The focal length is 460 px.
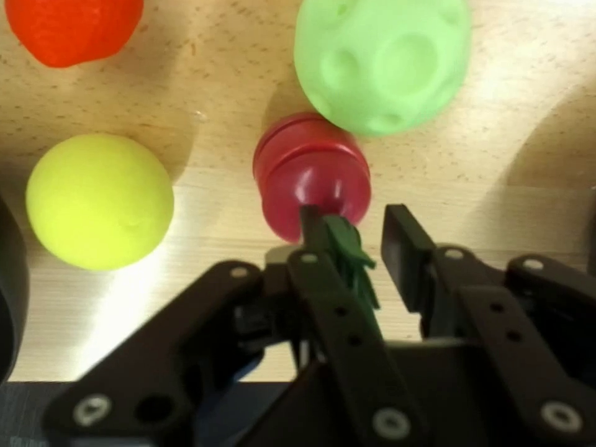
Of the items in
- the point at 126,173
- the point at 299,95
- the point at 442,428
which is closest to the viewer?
the point at 442,428

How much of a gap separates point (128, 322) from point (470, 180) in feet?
0.723

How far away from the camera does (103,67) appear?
207mm

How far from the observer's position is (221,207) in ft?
0.808

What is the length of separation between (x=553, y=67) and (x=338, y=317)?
0.194 metres

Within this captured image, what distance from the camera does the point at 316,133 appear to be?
19.1cm

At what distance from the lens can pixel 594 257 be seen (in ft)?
0.855

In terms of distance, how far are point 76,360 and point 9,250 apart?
0.426 feet

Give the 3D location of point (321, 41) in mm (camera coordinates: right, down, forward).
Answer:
(8, -62, 156)

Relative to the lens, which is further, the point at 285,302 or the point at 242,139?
the point at 242,139

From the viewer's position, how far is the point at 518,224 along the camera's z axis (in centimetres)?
26.4

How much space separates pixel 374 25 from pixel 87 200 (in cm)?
11.9

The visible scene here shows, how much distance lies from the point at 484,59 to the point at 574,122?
0.062 m

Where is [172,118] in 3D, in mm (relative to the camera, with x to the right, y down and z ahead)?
(-61, -51, 221)

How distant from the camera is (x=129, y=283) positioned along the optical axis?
0.884 ft

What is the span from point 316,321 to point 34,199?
137 millimetres

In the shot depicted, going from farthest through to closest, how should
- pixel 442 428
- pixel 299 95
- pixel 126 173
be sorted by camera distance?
pixel 299 95, pixel 126 173, pixel 442 428

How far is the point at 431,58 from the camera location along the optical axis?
0.492 ft

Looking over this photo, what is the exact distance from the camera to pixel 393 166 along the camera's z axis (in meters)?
0.241

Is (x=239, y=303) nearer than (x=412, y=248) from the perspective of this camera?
Yes

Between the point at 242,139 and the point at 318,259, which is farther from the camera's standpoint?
the point at 242,139

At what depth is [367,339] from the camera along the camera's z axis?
0.086 metres

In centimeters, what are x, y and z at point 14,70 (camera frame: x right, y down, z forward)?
(-13.0, -7.0, 20.6)
